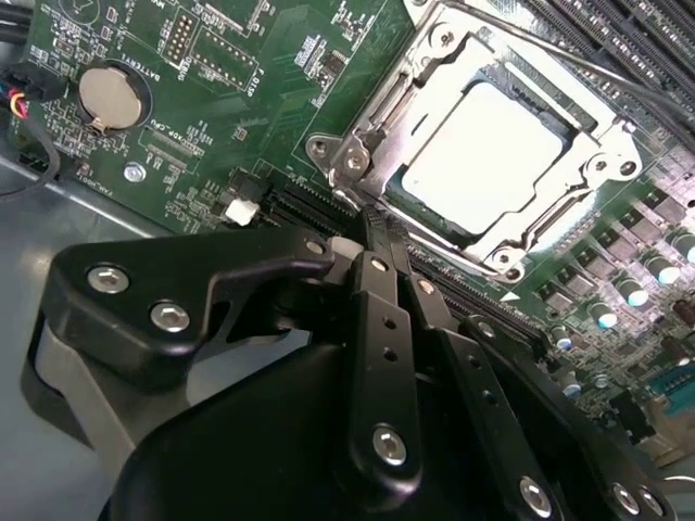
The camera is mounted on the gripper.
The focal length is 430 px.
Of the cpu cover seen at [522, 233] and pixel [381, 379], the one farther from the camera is the cpu cover seen at [522, 233].
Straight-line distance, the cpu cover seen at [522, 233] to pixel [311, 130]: eighty-eight millimetres.
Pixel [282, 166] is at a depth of one hundred fifty-six millimetres.
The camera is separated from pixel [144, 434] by sixty-two millimetres.
